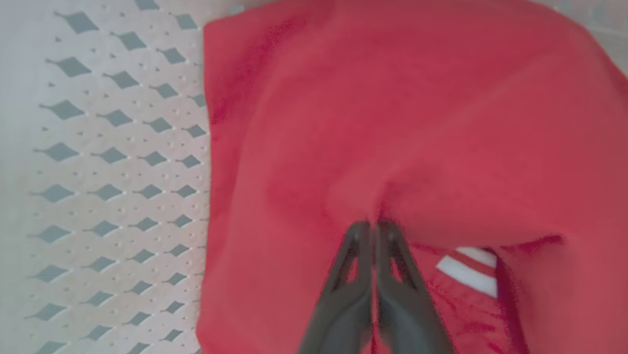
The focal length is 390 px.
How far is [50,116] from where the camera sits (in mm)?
122

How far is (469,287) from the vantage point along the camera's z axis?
147mm

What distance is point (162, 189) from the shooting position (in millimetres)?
159

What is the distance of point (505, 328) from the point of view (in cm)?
14.4

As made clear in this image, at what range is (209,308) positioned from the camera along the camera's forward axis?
16.8 centimetres

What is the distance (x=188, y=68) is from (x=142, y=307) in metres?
0.09

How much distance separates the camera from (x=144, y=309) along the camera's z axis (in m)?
0.16

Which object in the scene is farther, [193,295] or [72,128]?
[193,295]

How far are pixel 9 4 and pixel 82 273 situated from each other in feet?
0.27

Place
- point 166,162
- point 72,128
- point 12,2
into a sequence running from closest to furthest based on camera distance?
point 12,2
point 72,128
point 166,162

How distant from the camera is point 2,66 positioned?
0.360ft

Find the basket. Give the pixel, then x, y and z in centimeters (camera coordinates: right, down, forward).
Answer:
(115, 181), at (-6.7, 0.2, 14.5)

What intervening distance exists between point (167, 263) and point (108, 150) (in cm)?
5.3

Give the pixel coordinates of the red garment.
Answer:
(445,102)

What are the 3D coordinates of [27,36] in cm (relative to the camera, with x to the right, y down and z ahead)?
(-7.4, -3.6, 11.0)

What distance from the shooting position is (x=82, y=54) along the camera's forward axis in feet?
0.40

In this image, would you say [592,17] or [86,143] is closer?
[592,17]

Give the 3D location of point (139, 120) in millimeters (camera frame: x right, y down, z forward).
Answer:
(-59, -19, 144)

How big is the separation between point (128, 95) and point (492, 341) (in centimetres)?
16.0
